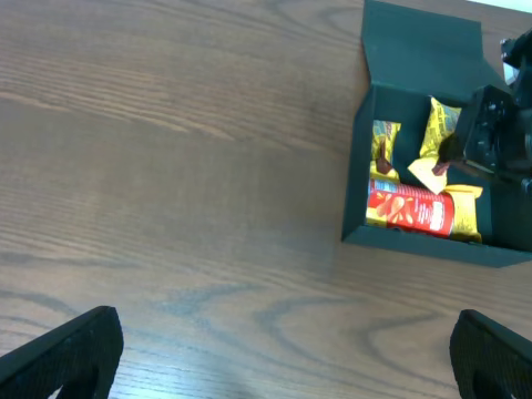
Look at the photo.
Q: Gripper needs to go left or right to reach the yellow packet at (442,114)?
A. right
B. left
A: A
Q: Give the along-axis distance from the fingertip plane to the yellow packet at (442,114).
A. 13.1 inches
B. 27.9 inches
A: A
